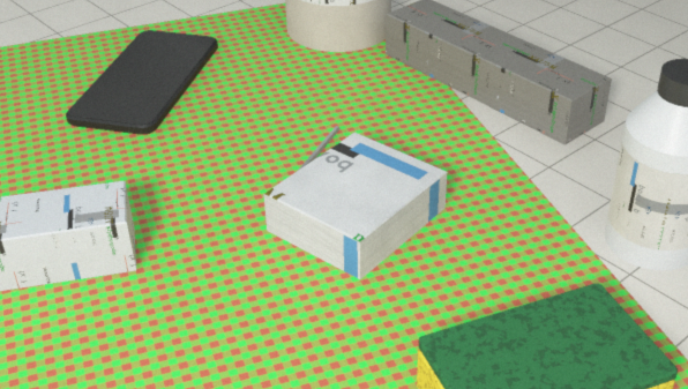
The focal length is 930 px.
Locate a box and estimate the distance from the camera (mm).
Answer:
(356, 203), 537 mm

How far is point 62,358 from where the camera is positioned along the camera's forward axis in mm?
484

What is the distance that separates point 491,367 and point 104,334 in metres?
0.208

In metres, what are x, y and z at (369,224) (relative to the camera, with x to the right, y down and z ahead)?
(0.015, 0.017, 0.521)

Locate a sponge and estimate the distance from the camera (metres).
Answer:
[541,380], 0.418 metres

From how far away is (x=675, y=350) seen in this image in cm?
47.7

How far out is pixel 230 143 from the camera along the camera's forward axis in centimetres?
64.3

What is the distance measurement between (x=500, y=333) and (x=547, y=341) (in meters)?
0.023

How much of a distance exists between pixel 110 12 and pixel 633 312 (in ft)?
1.733

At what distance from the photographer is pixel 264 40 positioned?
0.766 meters

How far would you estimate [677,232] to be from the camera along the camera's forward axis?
0.512 m

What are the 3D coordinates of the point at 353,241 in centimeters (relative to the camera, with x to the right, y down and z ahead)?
(0.5, 2.6, 51.3)

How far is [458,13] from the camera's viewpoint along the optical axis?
72.0 centimetres

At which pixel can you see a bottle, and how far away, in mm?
(668, 170), 489 mm

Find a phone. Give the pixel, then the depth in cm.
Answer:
(143,82), 69.7 cm

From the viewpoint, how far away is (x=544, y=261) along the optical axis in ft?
1.760

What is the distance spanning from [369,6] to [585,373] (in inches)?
15.71

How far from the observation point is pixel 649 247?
0.521 meters
